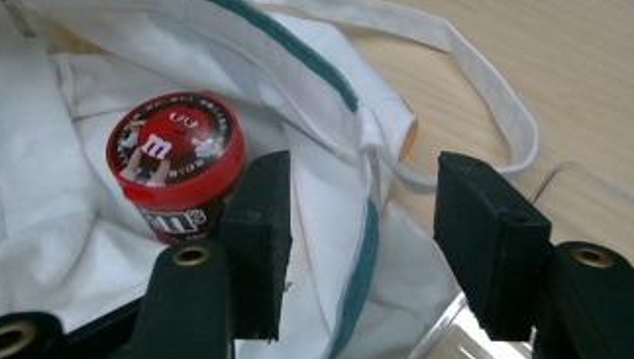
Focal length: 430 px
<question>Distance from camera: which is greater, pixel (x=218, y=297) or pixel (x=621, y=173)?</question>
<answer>pixel (x=621, y=173)</answer>
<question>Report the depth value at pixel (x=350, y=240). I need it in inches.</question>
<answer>7.5</answer>
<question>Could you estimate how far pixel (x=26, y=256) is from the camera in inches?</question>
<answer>7.6</answer>
